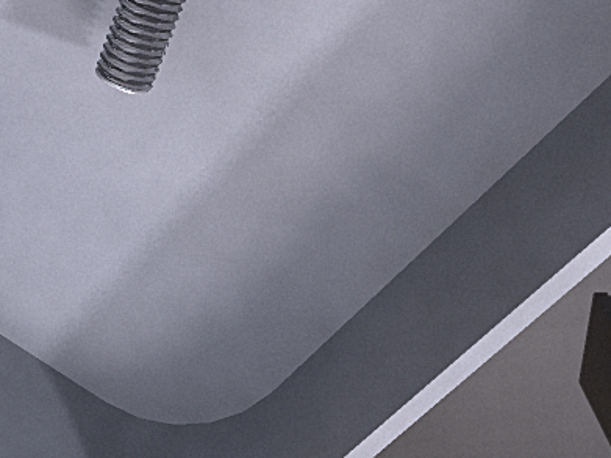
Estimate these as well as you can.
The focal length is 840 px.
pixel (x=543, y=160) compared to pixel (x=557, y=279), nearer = pixel (x=557, y=279)
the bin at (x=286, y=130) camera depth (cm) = 24.9
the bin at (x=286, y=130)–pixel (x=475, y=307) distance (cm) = 7.5
